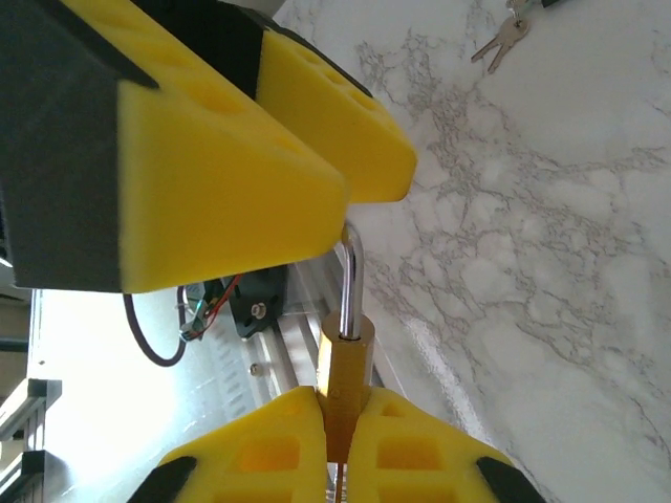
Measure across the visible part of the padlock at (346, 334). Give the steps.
Actual span ≈ 4.6 cm
Edge pixels: (338, 462), (354, 229)
Span in the image = √((354 − 338)² + (462 − 229)²) = 234 px
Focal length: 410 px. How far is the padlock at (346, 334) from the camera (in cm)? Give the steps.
Depth = focal length × actual span ÷ span in the image = 410 × 4.6 ÷ 234 = 8.1 cm
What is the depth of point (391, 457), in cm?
7.1
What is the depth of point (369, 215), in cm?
31.9
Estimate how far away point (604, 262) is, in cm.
21.2
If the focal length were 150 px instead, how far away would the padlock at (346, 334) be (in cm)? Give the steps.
Depth = focal length × actual span ÷ span in the image = 150 × 4.6 ÷ 234 = 2.9 cm
